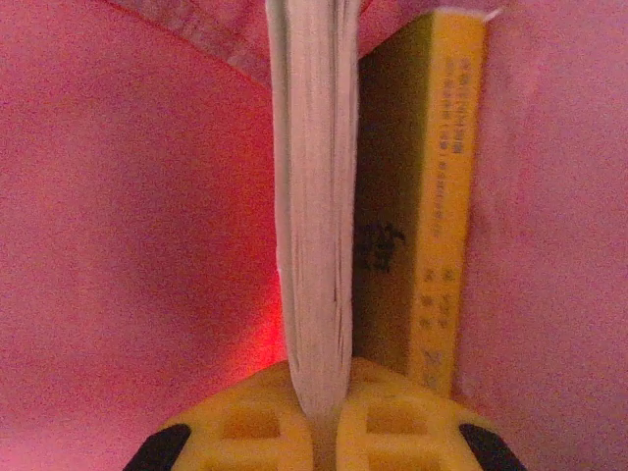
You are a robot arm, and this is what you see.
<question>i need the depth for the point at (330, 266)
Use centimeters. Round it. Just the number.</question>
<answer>7</answer>
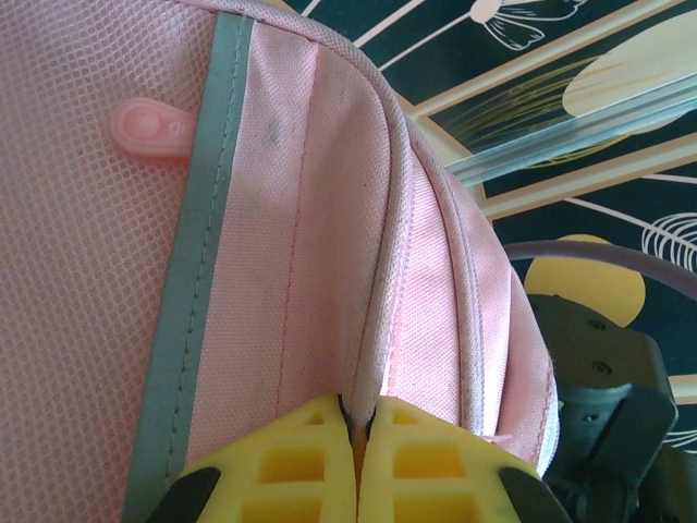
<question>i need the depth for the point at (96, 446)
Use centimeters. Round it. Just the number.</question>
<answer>9</answer>
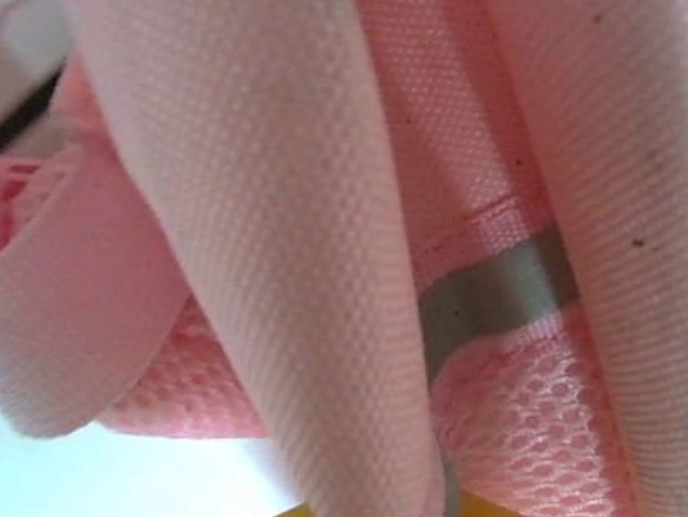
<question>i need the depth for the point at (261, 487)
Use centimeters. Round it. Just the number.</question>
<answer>14</answer>
